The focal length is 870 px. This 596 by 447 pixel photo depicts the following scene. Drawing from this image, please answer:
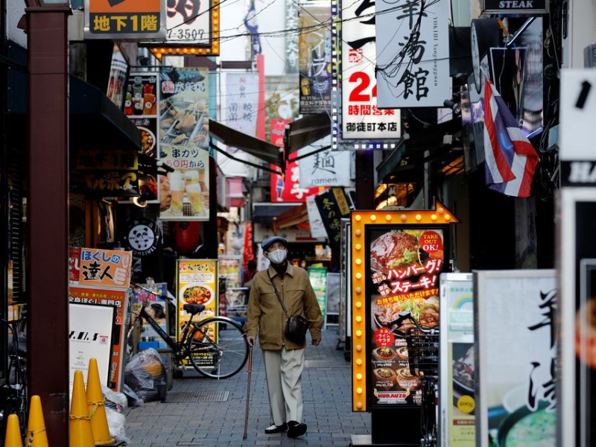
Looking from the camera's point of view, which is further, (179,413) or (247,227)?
(247,227)

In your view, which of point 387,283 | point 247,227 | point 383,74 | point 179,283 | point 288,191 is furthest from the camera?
point 247,227

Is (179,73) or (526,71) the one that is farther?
(179,73)

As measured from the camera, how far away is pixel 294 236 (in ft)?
145

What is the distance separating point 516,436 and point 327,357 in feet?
44.6

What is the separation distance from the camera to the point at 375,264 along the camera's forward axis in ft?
27.8

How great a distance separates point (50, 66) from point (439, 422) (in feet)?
13.8

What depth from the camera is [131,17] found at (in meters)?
11.6

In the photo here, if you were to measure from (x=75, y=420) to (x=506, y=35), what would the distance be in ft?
25.3

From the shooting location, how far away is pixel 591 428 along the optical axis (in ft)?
11.1

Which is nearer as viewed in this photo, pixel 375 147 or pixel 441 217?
pixel 441 217

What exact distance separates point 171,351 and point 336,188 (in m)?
11.2

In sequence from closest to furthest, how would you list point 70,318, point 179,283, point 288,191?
point 70,318 < point 179,283 < point 288,191

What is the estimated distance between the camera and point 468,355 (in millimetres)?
5727

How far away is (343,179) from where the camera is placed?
2788 cm

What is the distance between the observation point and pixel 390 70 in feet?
43.5

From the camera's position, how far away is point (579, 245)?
133 inches

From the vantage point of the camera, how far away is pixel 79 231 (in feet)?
47.4

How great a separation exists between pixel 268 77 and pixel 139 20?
163 ft

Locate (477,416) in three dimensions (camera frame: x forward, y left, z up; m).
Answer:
(4.29, -0.89, -0.96)

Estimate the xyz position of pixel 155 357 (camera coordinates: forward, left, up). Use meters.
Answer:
(12.20, 2.02, -1.89)

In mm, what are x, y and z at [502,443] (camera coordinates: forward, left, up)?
(4264, -1004, -1081)

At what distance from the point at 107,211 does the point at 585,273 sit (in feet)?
48.9
